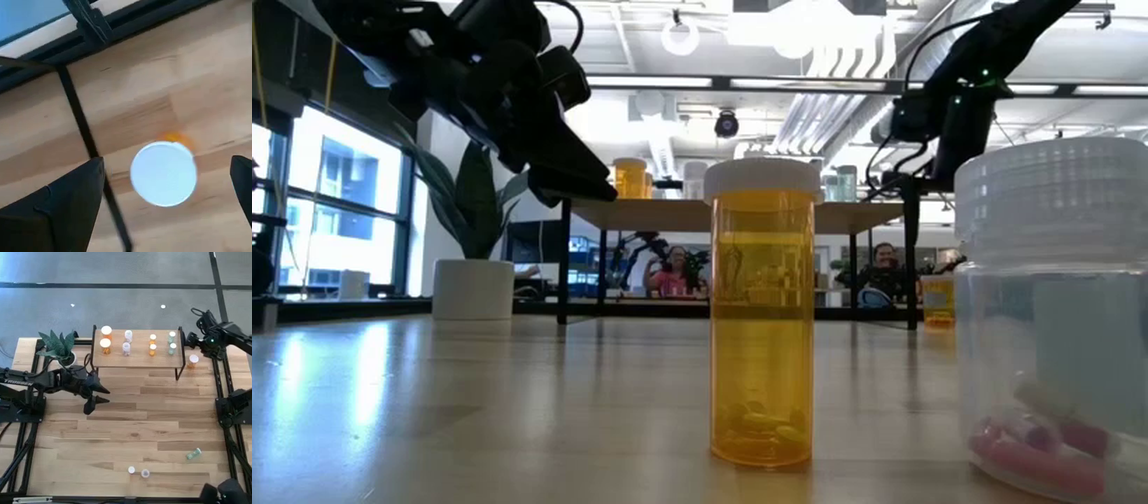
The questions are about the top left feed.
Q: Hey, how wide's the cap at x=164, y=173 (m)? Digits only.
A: 0.046
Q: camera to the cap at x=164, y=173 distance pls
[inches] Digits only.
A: 6.1
